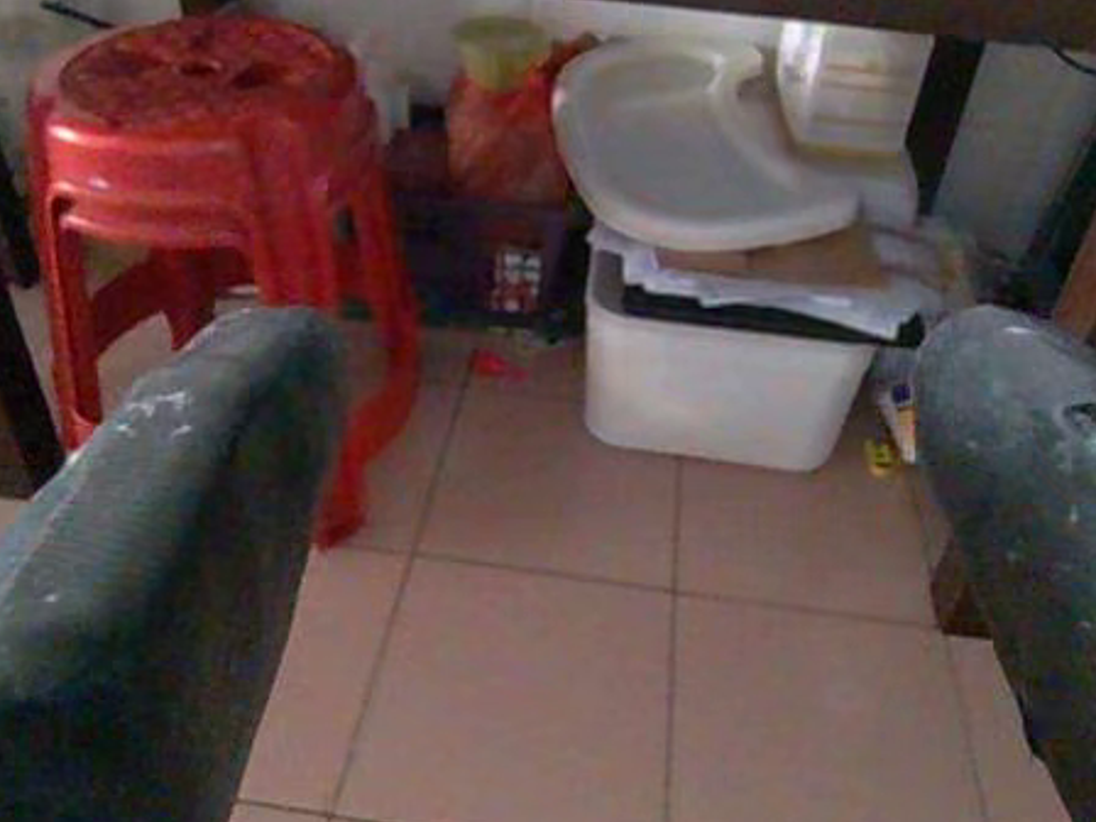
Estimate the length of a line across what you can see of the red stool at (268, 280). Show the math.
True size ≈ 35.2 cm
Endpoints: (50, 309), (402, 263)
Size in the image = √((402 − 50)² + (309 − 263)²) = 355 px
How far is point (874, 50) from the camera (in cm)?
111.1
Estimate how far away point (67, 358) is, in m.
0.924
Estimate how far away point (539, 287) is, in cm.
130.1
